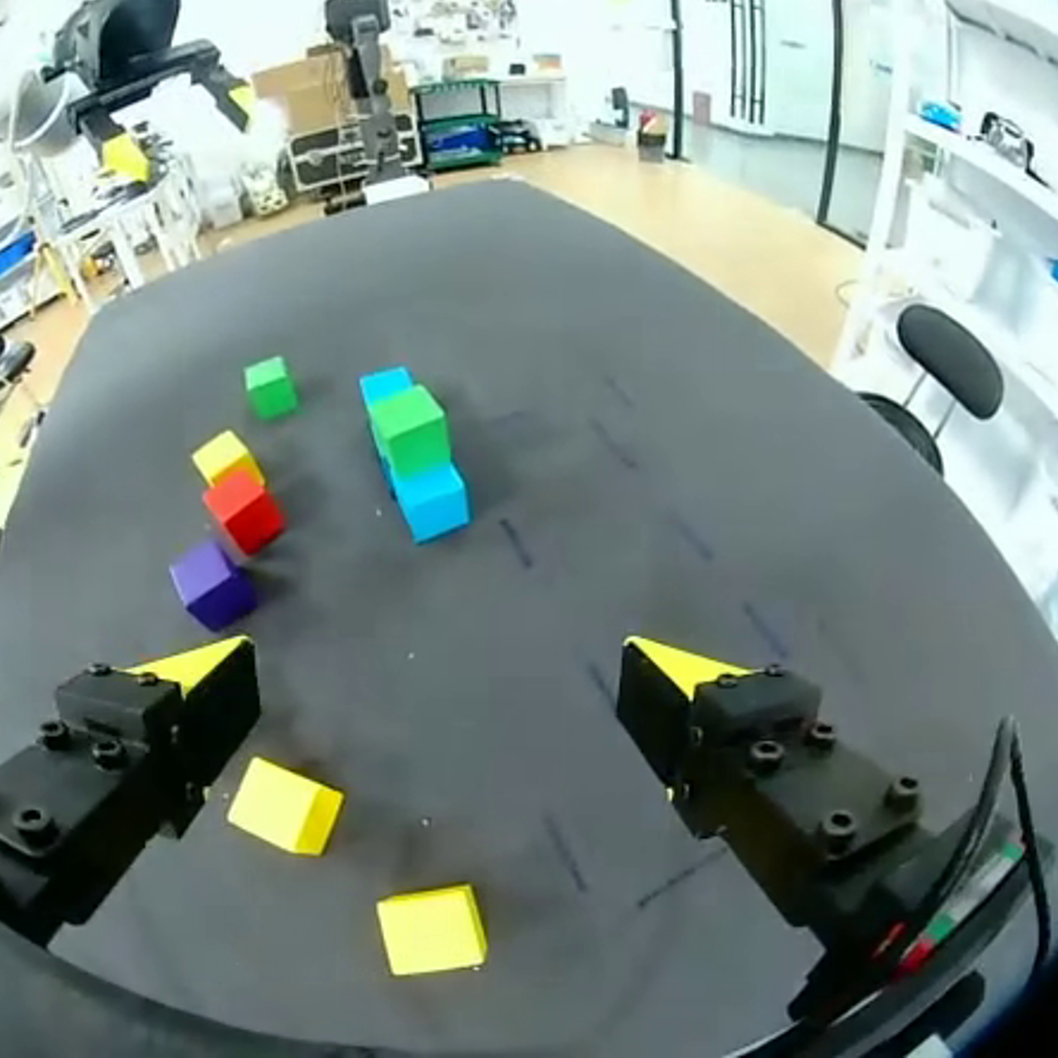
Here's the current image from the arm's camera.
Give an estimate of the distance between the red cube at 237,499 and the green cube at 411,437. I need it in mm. Roughly 103 millimeters
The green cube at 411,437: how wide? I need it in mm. Roughly 32 millimeters
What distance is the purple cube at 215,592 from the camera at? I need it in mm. Roughly 217 millimeters
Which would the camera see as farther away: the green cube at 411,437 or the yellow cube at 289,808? The green cube
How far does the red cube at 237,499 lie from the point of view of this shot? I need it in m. Roughly 0.252 meters
